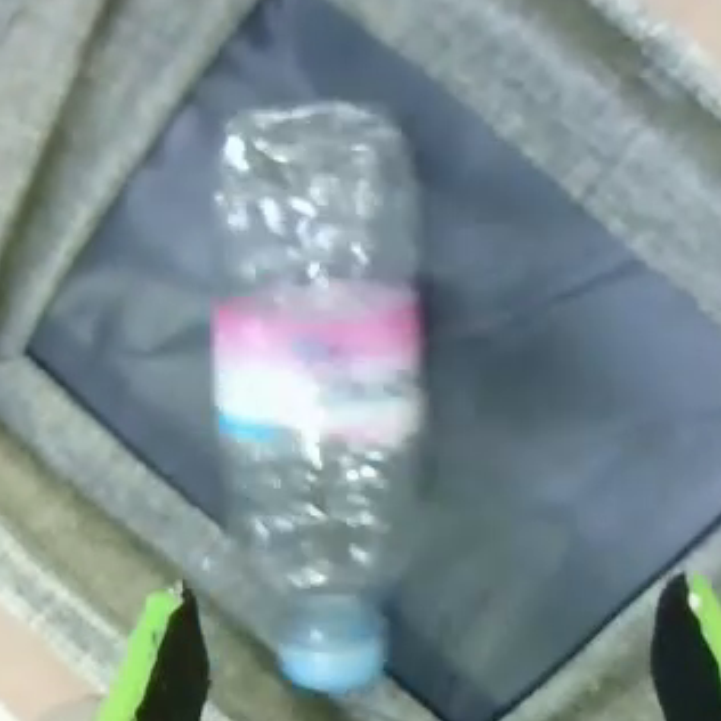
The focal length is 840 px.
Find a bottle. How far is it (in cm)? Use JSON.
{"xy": [316, 313], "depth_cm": 20.3}
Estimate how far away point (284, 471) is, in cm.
21.7
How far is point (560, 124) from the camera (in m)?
0.223
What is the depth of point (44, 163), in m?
0.243
